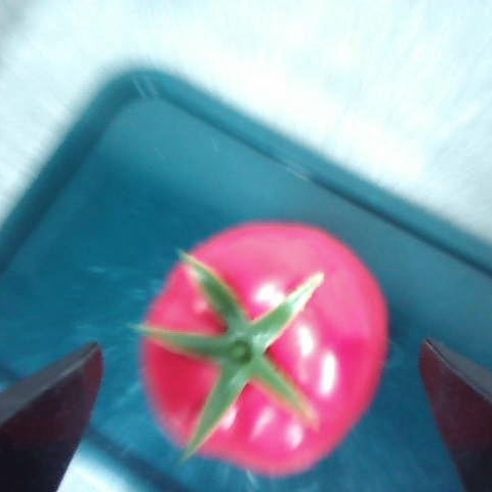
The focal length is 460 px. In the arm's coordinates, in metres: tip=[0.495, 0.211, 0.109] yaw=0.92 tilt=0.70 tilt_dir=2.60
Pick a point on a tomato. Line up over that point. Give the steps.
Tomato: pixel (263, 347)
Going straight down, the gripper lands at: (265, 355)
Gap right in the image ≈ 0.000 m
Gap up in the image ≈ 0.002 m
Image right, in the arm's axes = (cos(yaw), sin(yaw)) = (cos(0.92), sin(0.92)) = (0.606, 0.796)
Image up, in the arm's axes = (-sin(yaw), cos(yaw)) = (-0.796, 0.606)
Move = gap right × image right + gap up × image up = 0.000 × (0.606, 0.796) + 0.002 × (-0.796, 0.606) = (-0.002, 0.001) m
Target = tip + move = (0.495, 0.211) + (-0.002, 0.001) = (0.493, 0.212) m
Length of the move = √((-0.002)² + 0.001²) = 0.002 m
Lined up already (within 0.02 m)? 0.002 < 0.02, so yes
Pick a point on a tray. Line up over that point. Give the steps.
Tray: pixel (80, 236)
Going straight down, the gripper lands at: (265, 355)
Gap right in the image ≈ -0.085 m
Gap up in the image ≈ 0.056 m
Image right, in the arm's axes = (cos(yaw), sin(yaw)) = (cos(0.92), sin(0.92)) = (0.606, 0.796)
Image up, in the arm's axes = (-sin(yaw), cos(yaw)) = (-0.796, 0.606)
Move = gap right × image right + gap up × image up = -0.085 × (0.606, 0.796) + 0.056 × (-0.796, 0.606) = (-0.096, -0.034) m
Target = tip + move = (0.495, 0.211) + (-0.096, -0.034) = (0.399, 0.177) m
Length of the move = √((-0.096)² + (-0.034)²) = 0.102 m
Lined up already (within 0.02 m)? 0.102 ≥ 0.02, so no
